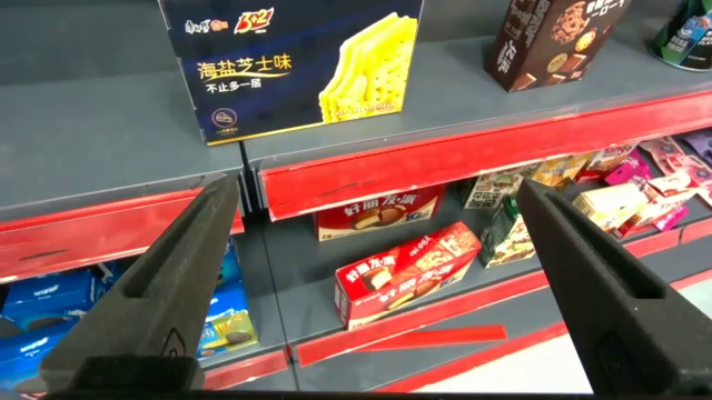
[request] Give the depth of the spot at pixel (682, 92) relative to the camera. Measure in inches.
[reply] About 14.7 inches.
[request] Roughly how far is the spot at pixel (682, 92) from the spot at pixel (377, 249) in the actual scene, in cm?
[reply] About 49.4 centimetres apart.
